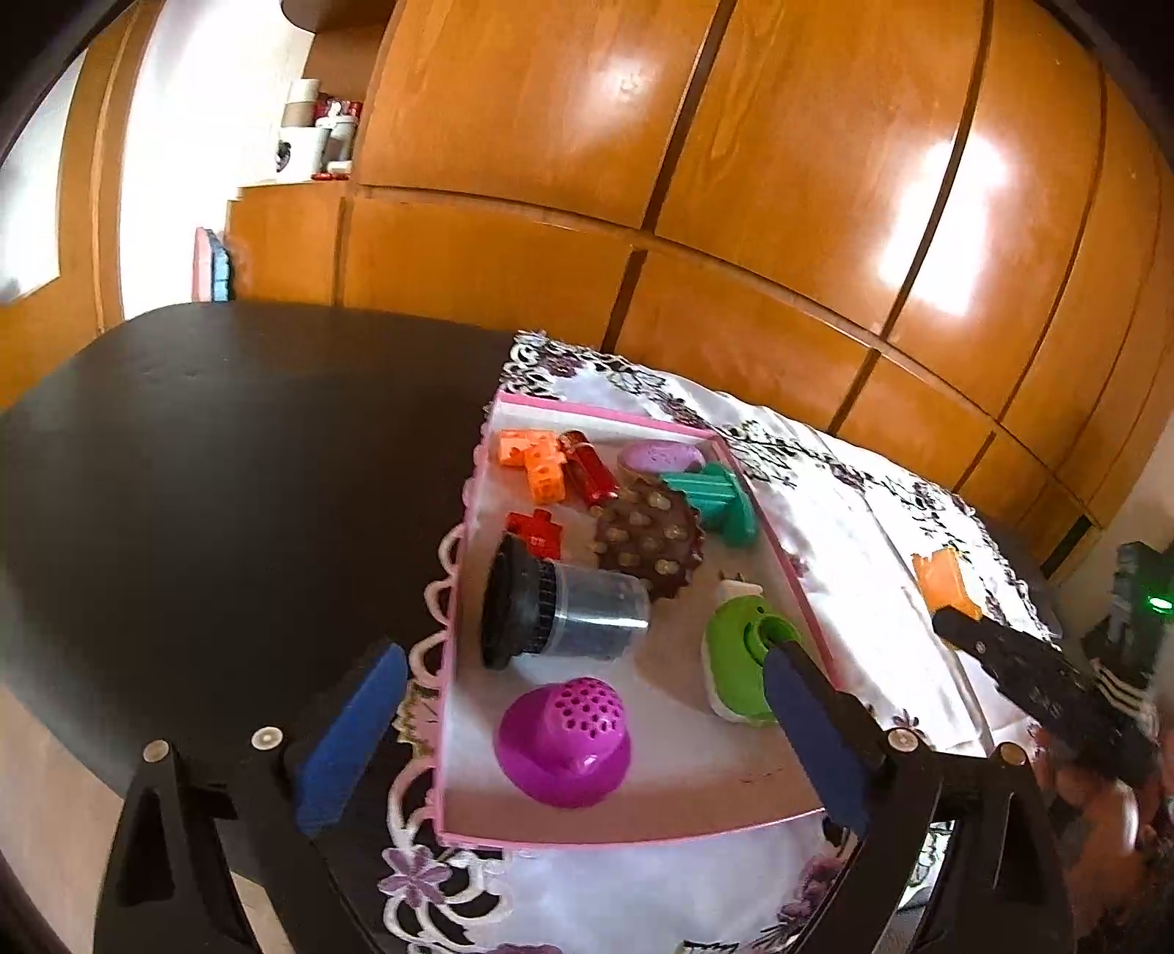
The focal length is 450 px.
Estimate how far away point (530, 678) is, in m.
0.19
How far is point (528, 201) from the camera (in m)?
0.44
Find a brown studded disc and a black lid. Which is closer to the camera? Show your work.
Brown studded disc: pixel (650, 536), depth ≈ 22.0 cm
Black lid: pixel (513, 605), depth ≈ 16.5 cm
Compare the depths: 16.5 < 22.0
Answer: black lid
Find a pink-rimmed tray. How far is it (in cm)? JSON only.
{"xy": [632, 831], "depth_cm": 14.7}
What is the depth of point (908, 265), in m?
0.45
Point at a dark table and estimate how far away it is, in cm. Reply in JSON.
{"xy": [220, 478], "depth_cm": 23.0}
